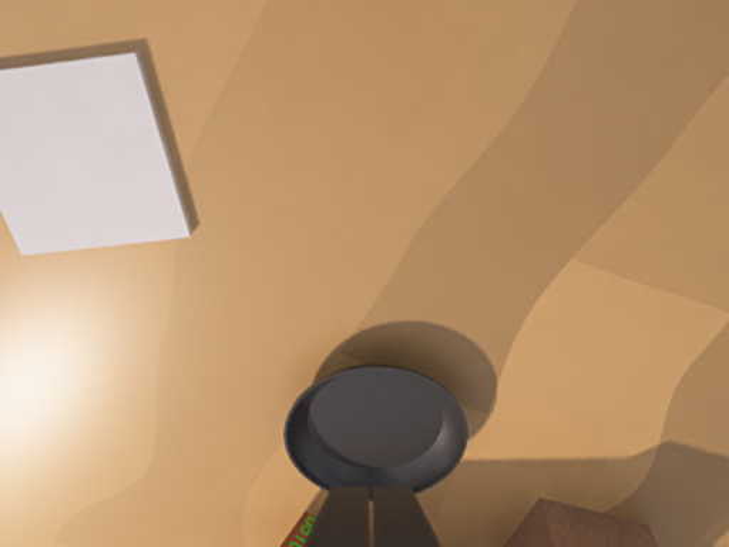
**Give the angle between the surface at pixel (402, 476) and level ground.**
45°

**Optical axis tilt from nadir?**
30°

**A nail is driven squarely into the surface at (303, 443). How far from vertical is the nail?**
45°

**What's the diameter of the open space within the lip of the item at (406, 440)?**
6.0 cm

